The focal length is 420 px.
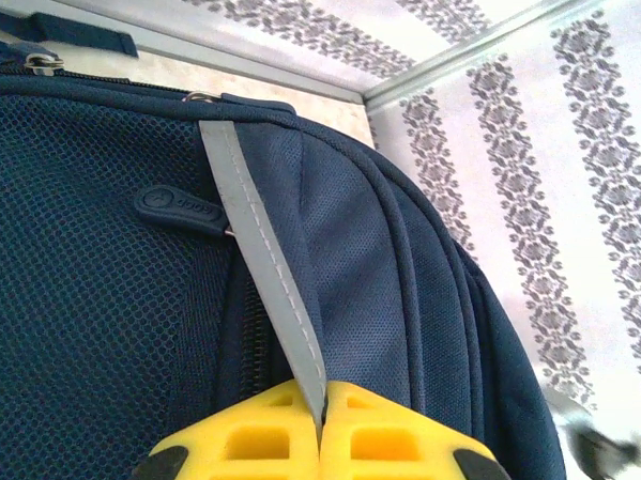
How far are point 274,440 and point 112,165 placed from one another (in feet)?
0.308

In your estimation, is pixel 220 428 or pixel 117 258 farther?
pixel 117 258

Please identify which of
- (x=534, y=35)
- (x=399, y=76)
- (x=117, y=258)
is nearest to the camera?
(x=117, y=258)

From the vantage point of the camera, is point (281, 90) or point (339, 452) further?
point (281, 90)

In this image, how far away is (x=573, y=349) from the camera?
2.267 ft

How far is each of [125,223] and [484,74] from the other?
75.2 centimetres

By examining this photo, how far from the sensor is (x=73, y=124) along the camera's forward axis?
0.124m

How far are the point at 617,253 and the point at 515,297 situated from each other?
0.169 metres

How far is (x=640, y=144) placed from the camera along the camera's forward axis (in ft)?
2.004

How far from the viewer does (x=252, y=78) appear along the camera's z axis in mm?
557

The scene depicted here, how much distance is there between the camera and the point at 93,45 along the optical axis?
0.386 m

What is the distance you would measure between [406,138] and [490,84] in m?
0.174

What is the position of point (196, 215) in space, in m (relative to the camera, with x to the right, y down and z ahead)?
(-0.034, -0.007, 0.116)

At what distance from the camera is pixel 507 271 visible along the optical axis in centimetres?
74.0

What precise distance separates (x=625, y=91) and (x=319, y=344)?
731mm

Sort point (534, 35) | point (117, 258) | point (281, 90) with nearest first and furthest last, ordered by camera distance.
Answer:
point (117, 258), point (281, 90), point (534, 35)

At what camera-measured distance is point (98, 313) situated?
106 millimetres

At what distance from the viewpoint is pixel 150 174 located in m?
0.124

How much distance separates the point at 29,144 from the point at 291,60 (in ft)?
1.818

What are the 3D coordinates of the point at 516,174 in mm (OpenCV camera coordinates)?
(332, -111, 716)

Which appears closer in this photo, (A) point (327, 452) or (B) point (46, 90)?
(A) point (327, 452)

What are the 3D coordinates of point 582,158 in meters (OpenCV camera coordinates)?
(0.409, -0.127, 0.656)

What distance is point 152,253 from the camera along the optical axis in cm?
11.5
